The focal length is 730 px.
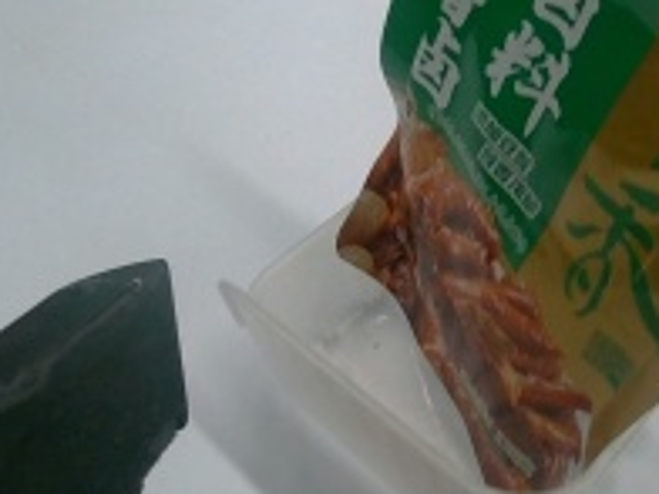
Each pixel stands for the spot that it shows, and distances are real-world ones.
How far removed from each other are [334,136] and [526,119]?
0.732 feet

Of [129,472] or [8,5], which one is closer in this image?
[129,472]

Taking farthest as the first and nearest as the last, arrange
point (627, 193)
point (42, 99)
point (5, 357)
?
point (42, 99)
point (627, 193)
point (5, 357)

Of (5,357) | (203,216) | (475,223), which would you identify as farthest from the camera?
(203,216)

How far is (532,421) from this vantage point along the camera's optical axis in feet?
0.707

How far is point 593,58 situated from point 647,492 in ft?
0.572

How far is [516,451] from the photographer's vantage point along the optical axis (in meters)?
0.230

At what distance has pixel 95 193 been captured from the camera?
0.397 metres

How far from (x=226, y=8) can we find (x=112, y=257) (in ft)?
0.680

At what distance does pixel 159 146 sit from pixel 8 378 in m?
0.359

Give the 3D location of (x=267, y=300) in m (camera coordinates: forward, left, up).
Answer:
(0.288, 0.022, -0.020)

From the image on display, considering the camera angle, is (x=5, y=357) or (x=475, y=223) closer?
(x=5, y=357)

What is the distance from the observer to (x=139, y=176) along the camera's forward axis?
0.402 metres

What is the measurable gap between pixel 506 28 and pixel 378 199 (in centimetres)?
12.2

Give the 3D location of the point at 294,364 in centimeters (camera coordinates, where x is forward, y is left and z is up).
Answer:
(24.8, 1.0, -3.9)

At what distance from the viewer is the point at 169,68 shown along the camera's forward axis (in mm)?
458

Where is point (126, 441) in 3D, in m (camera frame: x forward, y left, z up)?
(0.080, 0.020, -0.020)

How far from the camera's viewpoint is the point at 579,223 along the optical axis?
0.177 metres

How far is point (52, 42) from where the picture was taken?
1.602 feet

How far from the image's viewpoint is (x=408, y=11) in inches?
8.99

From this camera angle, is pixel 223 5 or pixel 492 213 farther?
pixel 223 5

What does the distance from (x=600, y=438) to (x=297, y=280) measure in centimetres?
14.2

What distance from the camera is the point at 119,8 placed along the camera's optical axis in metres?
0.506
